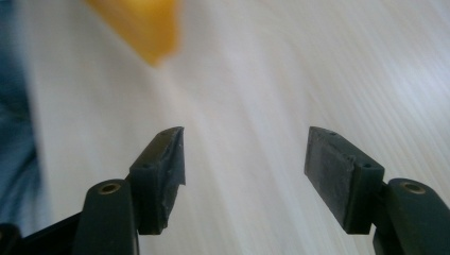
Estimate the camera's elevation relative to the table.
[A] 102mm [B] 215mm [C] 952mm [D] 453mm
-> [B]
